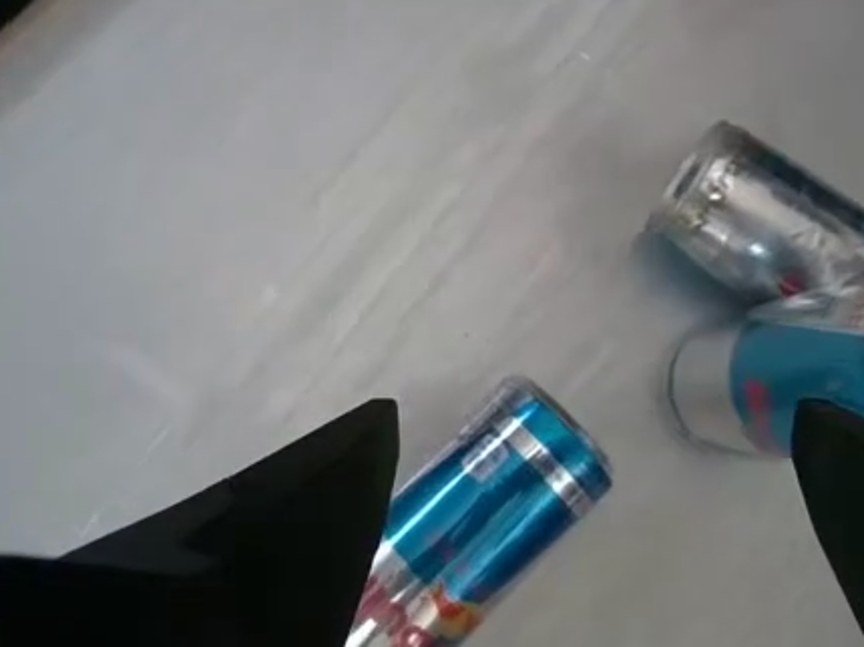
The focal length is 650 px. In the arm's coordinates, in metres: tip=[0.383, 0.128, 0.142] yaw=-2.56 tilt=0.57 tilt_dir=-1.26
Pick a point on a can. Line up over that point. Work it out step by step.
Can: at (513, 483)
Going straight down, the gripper lands at: (513, 434)
Offset right in the picture ≈ 0.000 m
Offset up in the picture ≈ -0.014 m
Picture right, in the arm's axes = (cos(yaw), sin(yaw)) = (cos(-2.56), sin(-2.56)) = (-0.836, -0.549)
Picture up, in the arm's axes = (-sin(yaw), cos(yaw)) = (0.549, -0.836)
Move = offset right * picture right + offset up * picture up = 0.000 * (-0.836, -0.549) + (-0.014) * (0.549, -0.836) = (-0.008, 0.012) m
Goal = tip + move = (0.383, 0.128) + (-0.008, 0.012) = (0.375, 0.140) m
Length of the move = sqrt((-0.008)^2 + 0.012^2) = 0.014 m
Already lined up (within 0.02 m)? 0.014 < 0.02, so yes
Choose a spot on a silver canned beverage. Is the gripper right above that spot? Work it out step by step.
Silver canned beverage: at (776, 234)
Going straight down, the gripper lands at: (513, 434)
Offset right in the picture ≈ 0.091 m
Offset up in the picture ≈ 0.067 m
Picture right, in the arm's axes = (cos(yaw), sin(yaw)) = (cos(-2.56), sin(-2.56)) = (-0.836, -0.549)
Picture up, in the arm's axes = (-sin(yaw), cos(yaw)) = (0.549, -0.836)
Move = offset right * picture right + offset up * picture up = 0.091 * (-0.836, -0.549) + 0.067 * (0.549, -0.836) = (-0.039, -0.106) m
Goal = tip + move = (0.383, 0.128) + (-0.039, -0.106) = (0.344, 0.022) m
Length of the move = sqrt((-0.039)^2 + (-0.106)^2) = 0.113 m
Lined up (within 0.02 m)? 0.113 >= 0.02, so no
